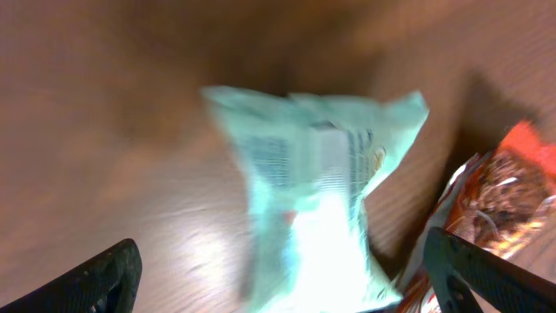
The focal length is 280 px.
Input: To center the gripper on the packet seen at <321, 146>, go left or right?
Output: right
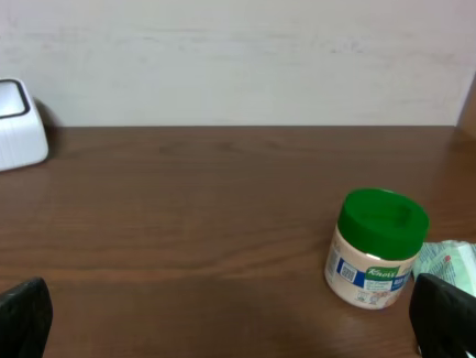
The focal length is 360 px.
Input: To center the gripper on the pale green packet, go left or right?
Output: right
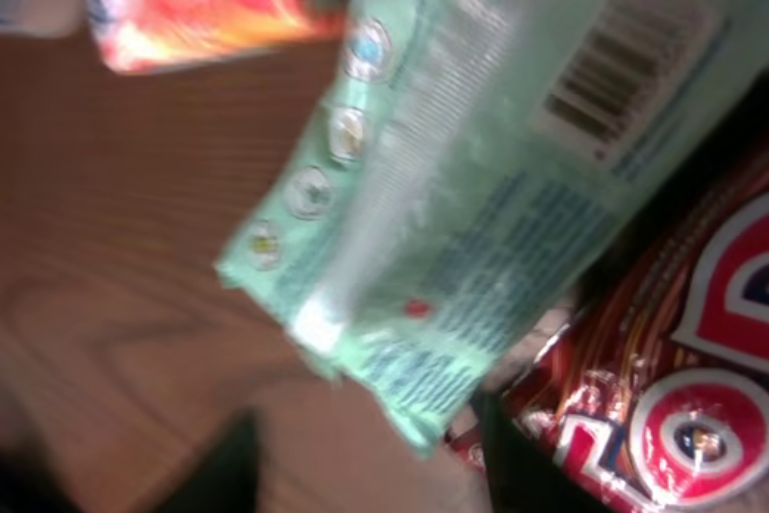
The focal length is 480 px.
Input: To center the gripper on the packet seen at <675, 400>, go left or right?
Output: right
